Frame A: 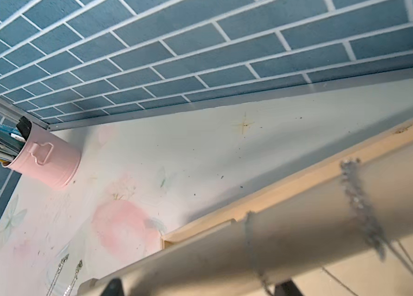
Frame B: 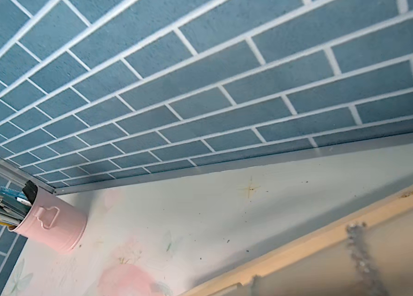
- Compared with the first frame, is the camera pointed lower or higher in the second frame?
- Higher.
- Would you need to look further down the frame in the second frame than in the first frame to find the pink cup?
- Yes.
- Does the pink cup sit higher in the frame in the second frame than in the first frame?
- No.
